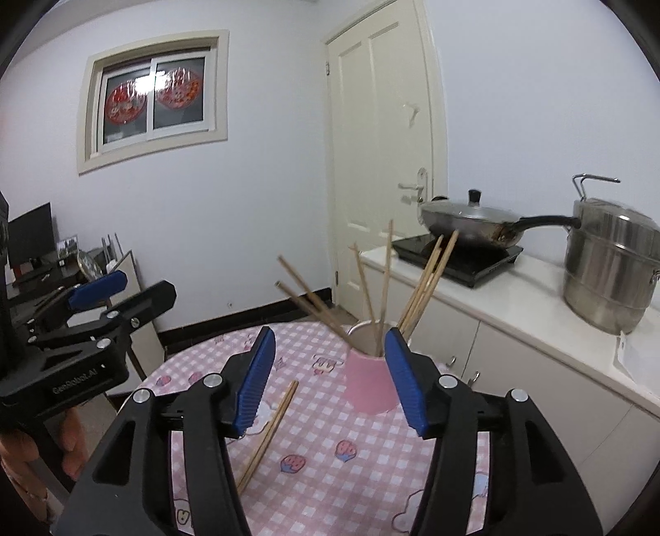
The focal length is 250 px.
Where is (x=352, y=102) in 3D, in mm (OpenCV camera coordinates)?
(142, -997, 1295)

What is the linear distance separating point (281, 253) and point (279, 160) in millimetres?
642

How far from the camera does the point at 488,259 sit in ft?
1.76

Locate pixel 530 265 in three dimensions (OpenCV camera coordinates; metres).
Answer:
(0.613, -0.011, 0.598)

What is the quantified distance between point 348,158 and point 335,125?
283 millimetres

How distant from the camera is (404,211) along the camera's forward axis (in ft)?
3.90

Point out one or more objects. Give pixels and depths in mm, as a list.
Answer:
- cup (371, 381): 285 mm
- loose chopsticks (268, 433): 278 mm

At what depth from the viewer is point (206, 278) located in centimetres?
155.9

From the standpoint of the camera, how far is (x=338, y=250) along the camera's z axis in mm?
1837

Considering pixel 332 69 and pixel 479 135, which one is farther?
pixel 332 69

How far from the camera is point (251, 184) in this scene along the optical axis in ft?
5.00

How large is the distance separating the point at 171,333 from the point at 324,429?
65.90 inches

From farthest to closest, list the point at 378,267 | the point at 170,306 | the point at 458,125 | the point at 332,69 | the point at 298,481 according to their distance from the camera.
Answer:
the point at 332,69 → the point at 458,125 → the point at 378,267 → the point at 298,481 → the point at 170,306

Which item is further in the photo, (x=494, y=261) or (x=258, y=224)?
(x=258, y=224)

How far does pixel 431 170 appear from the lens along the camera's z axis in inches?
38.44

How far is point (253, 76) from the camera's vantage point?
1.27 m

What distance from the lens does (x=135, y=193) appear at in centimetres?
117.1

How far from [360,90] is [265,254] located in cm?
122.7
